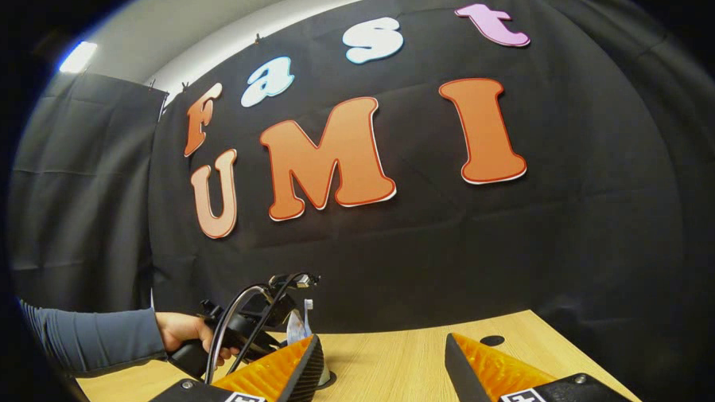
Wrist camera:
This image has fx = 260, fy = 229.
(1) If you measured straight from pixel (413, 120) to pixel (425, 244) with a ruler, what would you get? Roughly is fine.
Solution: 311 mm.
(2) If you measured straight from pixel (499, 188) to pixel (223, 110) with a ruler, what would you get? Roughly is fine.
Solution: 943 mm.
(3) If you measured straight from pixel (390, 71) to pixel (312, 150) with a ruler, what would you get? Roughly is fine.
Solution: 305 mm.
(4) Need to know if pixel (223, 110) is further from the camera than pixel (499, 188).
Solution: Yes.
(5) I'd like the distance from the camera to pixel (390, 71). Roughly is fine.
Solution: 575 mm.
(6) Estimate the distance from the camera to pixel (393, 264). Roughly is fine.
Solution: 543 mm.
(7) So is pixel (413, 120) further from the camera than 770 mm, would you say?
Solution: No.
